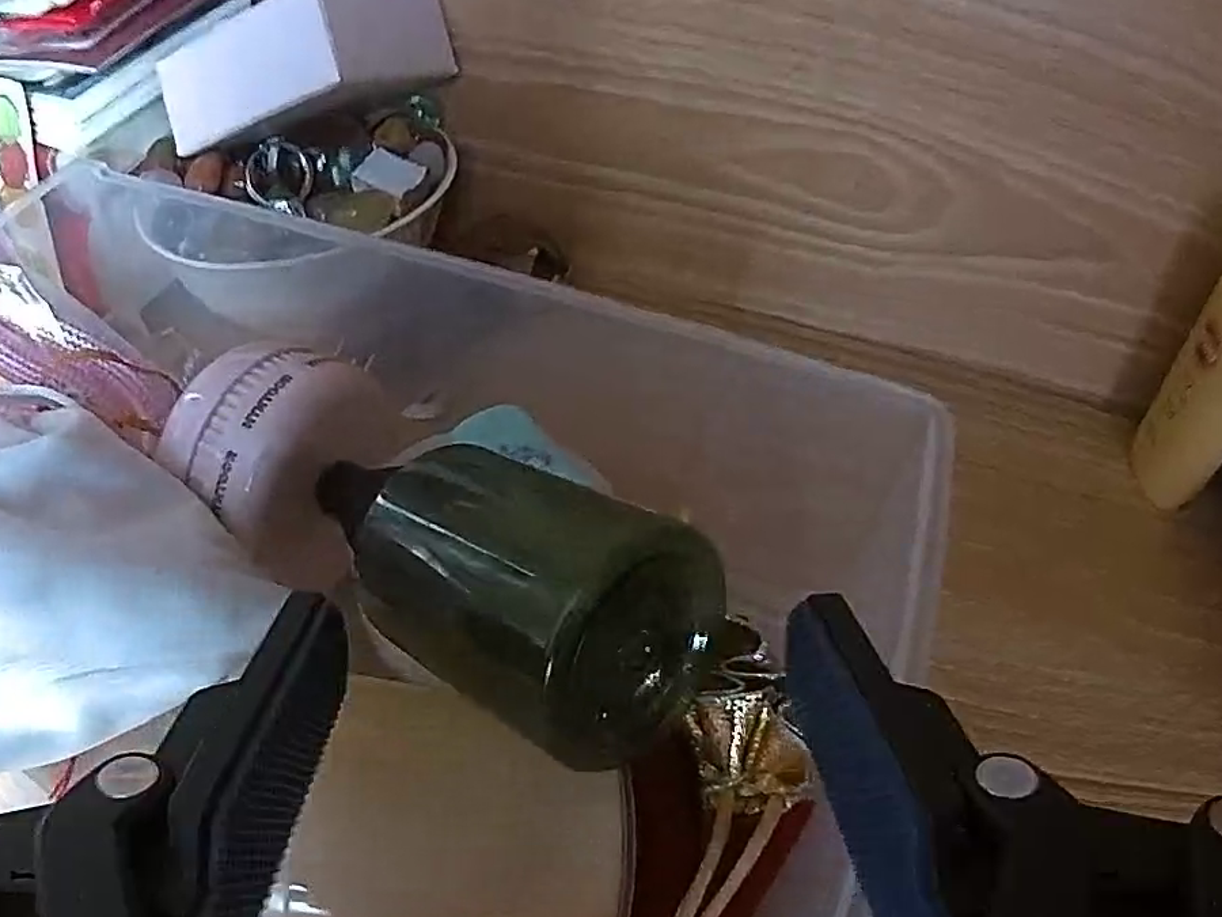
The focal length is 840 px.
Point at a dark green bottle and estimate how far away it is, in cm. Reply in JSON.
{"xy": [570, 606], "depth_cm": 11.1}
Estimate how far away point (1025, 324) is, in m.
0.27
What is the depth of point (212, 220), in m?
0.22
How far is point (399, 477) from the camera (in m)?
0.15
